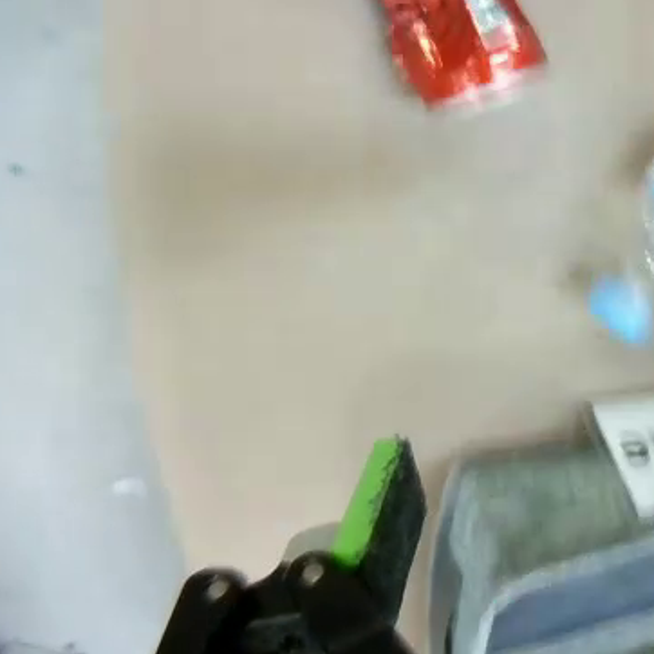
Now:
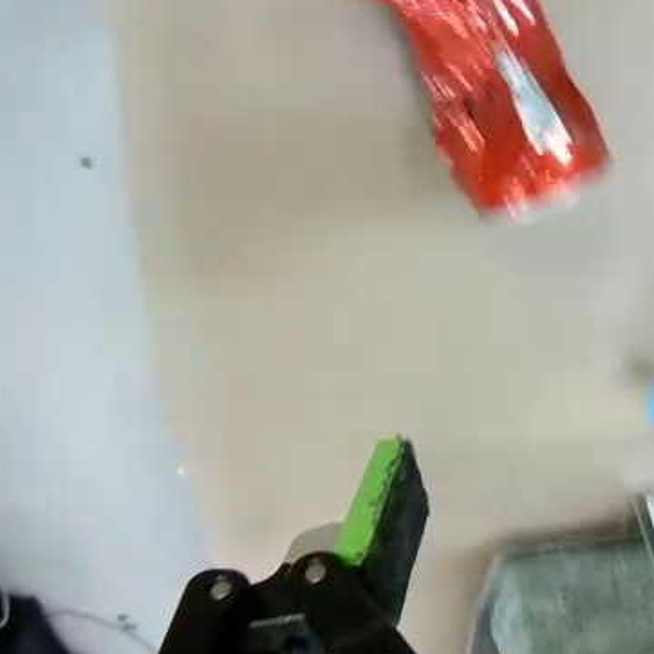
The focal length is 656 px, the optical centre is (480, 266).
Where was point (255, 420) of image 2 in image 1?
[226, 331]
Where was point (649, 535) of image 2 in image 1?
[600, 439]
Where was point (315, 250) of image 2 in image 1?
[285, 158]
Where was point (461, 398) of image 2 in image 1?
[418, 302]
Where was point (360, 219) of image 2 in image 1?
[326, 128]
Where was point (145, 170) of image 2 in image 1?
[133, 87]
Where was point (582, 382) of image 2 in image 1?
[527, 285]
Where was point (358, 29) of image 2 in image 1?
out of view
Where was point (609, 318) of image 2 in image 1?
[549, 223]
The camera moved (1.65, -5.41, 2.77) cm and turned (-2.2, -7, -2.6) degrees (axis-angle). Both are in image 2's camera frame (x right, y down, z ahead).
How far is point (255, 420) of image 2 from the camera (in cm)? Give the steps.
Same point in image 1: (226, 331)
Lens distortion: too large to triangulate
Depth by eye ≈ 27.6 cm
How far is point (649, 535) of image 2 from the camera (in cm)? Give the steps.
Same point in image 1: (600, 439)
Lens distortion: too large to triangulate
Depth by eye ≈ 32.0 cm
